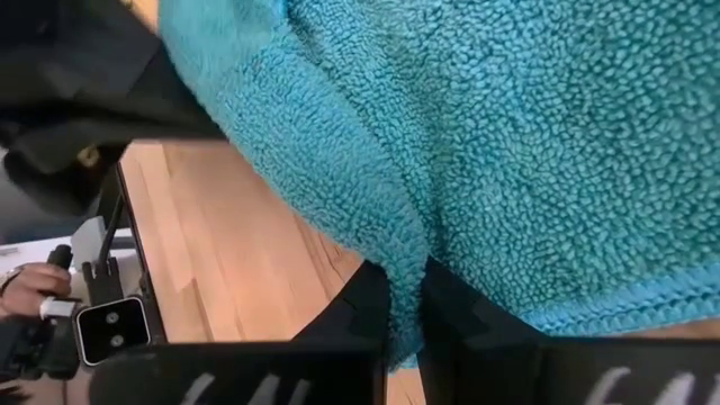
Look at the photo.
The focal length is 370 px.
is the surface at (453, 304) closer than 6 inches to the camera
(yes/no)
yes
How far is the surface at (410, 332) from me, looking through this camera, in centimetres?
8.9 centimetres
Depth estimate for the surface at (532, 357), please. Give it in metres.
0.039 metres
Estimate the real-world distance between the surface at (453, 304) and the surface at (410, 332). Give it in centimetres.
2.3 centimetres
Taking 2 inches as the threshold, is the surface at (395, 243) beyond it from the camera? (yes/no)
yes
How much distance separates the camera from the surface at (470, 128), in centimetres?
9.6 centimetres
